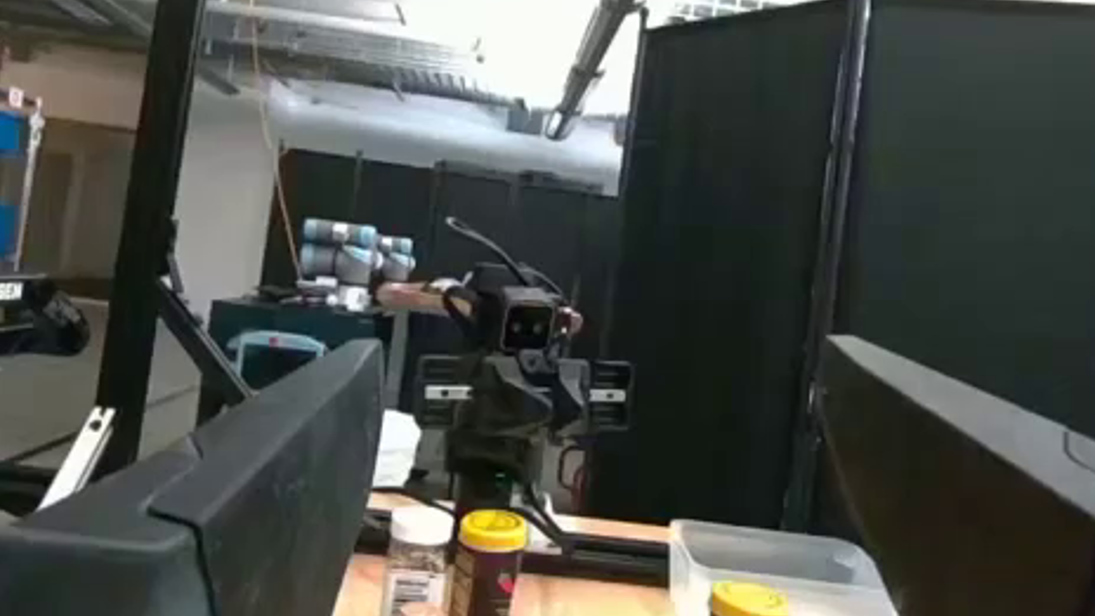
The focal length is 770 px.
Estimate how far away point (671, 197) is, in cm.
170.5
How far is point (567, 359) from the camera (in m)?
0.625
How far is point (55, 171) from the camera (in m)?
4.427
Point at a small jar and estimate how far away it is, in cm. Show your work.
Location: (421, 525)
Edges: (385, 572), (443, 578)
Size in pixels = sqrt((443 - 385)**2 + (578 - 572)**2) = 58 px
True size ~ 4.1 cm
Depth = focal length * true size / size in pixels = 770 * 4.1 / 58 = 54.4 cm
